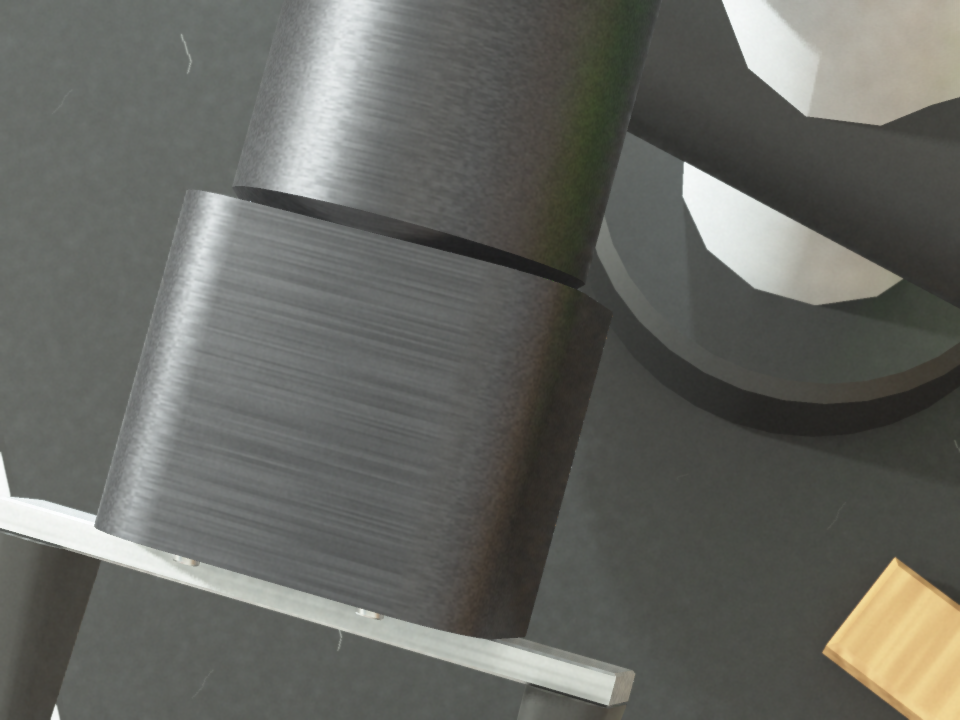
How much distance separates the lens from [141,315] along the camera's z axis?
0.703 m

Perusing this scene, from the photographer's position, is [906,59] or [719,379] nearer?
[906,59]

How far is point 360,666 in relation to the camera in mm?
670

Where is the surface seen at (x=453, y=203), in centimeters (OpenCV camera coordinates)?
(-0.4, -2.6, 43.4)

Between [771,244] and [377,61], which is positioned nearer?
[377,61]

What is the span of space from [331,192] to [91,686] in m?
0.268

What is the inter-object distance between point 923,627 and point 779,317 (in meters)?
0.087

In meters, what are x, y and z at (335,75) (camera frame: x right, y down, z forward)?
(-0.024, -0.048, 0.440)

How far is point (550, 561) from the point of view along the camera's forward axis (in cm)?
68.0

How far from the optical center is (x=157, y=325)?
1.471 feet

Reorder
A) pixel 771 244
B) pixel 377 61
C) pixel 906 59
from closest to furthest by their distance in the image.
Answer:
pixel 377 61, pixel 906 59, pixel 771 244

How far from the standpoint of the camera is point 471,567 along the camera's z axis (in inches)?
17.04

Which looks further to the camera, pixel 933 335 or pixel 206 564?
pixel 933 335

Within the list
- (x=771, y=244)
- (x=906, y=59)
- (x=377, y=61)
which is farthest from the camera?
(x=771, y=244)

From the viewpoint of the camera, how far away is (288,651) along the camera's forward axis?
671mm

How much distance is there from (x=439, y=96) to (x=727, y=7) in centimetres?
14.1

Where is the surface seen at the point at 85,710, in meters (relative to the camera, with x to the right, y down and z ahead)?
(-0.101, 0.090, 0.666)

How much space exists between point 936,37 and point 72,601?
0.657 feet

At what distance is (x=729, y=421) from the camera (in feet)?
2.260

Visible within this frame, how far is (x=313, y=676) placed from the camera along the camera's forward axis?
669 millimetres

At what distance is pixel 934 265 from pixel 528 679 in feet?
0.583

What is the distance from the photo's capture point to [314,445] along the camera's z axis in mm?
435

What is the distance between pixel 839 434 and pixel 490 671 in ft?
0.859
